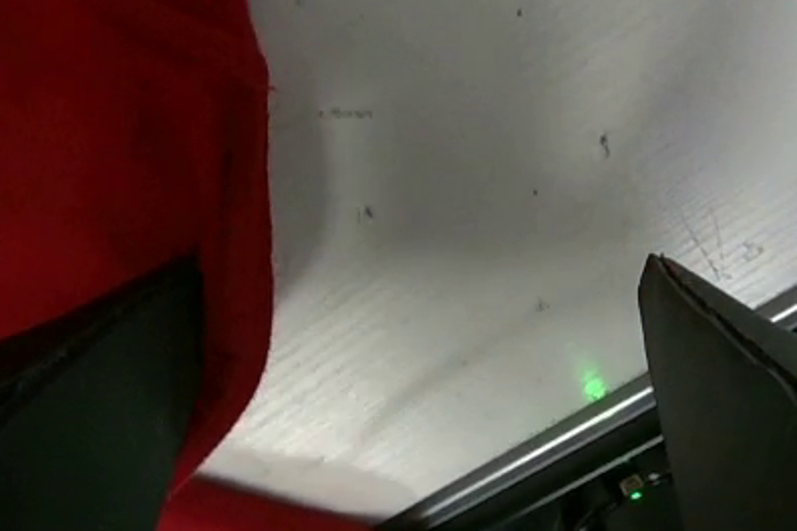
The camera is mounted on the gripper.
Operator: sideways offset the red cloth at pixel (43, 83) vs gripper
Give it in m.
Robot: left: 0.062 metres
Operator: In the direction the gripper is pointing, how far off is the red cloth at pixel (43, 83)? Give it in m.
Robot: 0.012 metres
